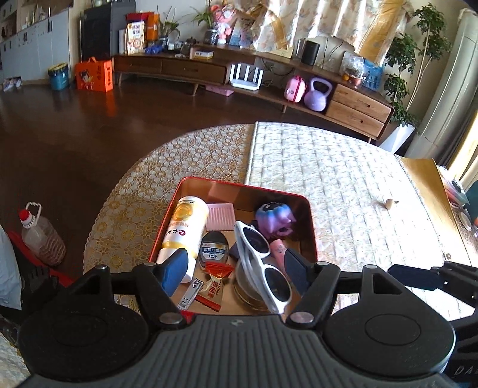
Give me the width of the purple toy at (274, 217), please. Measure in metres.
Close to 0.049 metres.
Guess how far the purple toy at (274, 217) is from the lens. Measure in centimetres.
Depth: 28.7 centimetres.
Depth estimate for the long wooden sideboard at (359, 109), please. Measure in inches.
That's 57.0 inches.
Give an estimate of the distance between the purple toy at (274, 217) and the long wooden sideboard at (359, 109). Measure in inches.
I get 64.3 inches.
